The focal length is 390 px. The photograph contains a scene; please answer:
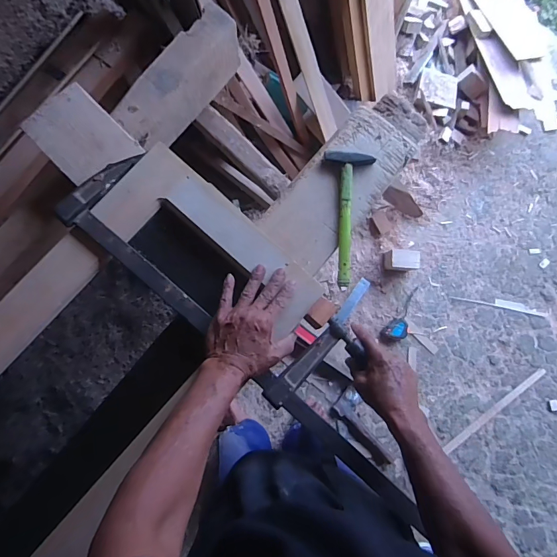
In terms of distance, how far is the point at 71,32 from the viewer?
0.826 meters

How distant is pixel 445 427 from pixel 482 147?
1.011m

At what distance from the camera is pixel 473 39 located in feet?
4.637

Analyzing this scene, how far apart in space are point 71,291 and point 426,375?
1.158m

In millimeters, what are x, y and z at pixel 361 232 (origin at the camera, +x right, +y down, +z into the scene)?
(301, -163, 1388)

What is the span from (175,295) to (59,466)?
0.341 meters

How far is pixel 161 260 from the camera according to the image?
0.602 metres

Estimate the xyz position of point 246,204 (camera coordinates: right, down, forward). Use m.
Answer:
(-0.104, -0.238, 1.280)

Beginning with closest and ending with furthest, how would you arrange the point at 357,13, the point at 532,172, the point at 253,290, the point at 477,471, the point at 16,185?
the point at 253,290
the point at 16,185
the point at 357,13
the point at 477,471
the point at 532,172

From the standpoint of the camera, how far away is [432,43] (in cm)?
144.6

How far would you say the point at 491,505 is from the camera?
1.256 m

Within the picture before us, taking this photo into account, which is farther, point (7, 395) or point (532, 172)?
point (532, 172)

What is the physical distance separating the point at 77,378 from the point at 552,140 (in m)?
1.800

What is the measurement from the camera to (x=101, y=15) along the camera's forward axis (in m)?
0.808

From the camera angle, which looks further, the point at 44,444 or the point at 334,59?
the point at 334,59

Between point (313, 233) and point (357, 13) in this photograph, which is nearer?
point (313, 233)

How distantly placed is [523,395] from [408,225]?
0.715 meters

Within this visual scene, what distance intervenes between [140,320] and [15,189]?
52.7 centimetres

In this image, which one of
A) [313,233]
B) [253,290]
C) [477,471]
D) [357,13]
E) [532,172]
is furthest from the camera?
[532,172]

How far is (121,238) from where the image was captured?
58.5 cm

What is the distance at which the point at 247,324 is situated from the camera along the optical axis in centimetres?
53.7

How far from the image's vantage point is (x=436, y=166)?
1.406 meters

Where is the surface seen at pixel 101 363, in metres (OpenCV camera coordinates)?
(-0.520, 0.254, 1.147)
